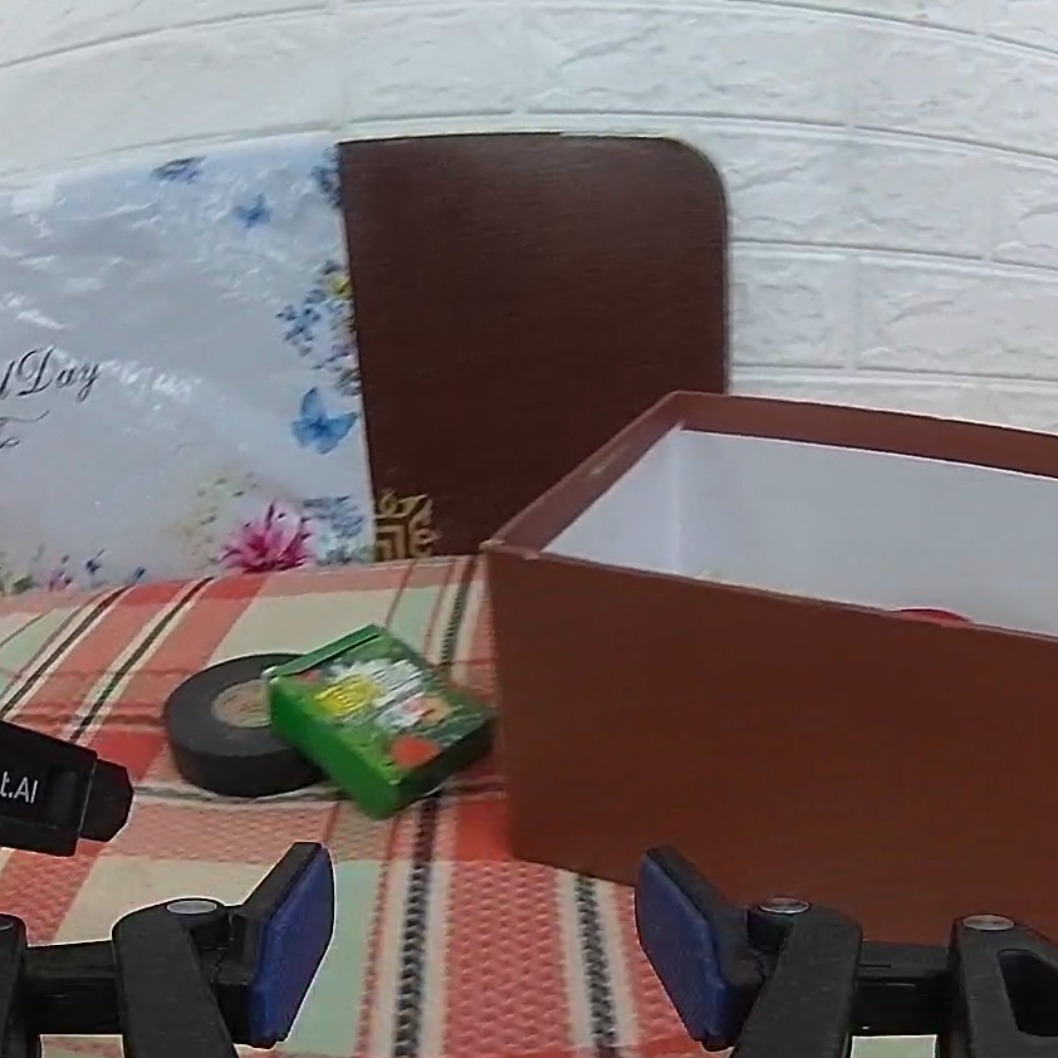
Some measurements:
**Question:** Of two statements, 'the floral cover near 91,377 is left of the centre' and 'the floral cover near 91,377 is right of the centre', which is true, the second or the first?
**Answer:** The first.

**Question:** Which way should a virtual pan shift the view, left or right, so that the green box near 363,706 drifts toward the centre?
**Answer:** Left.

